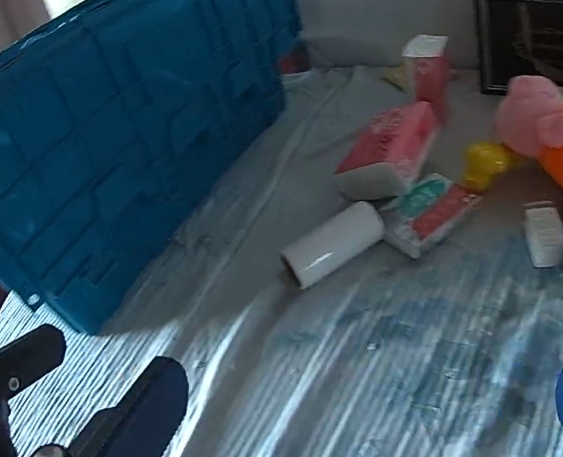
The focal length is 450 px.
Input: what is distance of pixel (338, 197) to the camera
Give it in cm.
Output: 51.3 cm
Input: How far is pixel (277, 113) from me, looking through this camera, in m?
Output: 0.693 m
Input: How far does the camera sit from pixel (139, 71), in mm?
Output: 409 mm
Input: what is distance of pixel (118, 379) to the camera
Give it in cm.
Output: 42.5 cm
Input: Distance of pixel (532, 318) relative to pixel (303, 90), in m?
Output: 0.557 m
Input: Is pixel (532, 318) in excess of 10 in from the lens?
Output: Yes
